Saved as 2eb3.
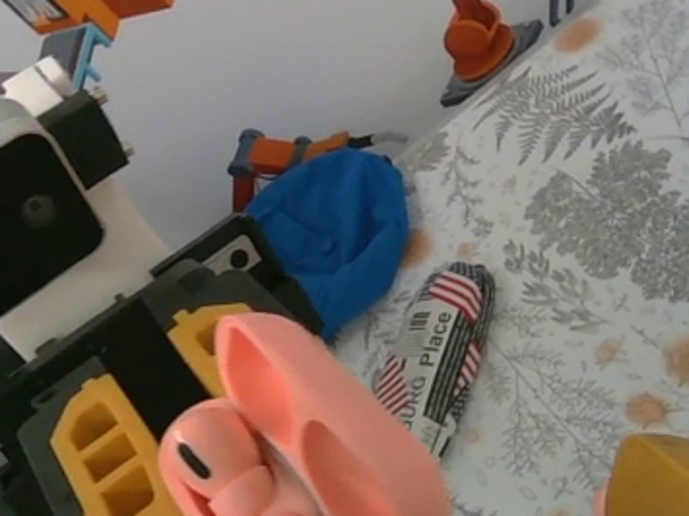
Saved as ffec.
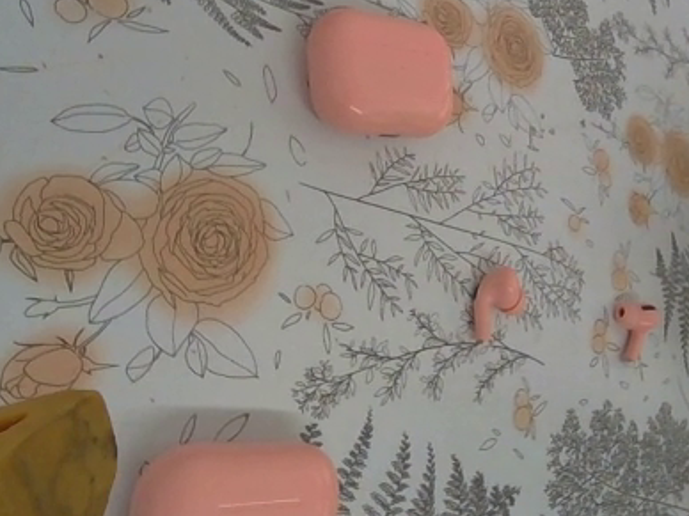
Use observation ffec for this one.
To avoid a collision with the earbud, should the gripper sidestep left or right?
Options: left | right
left
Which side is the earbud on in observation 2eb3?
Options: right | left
left
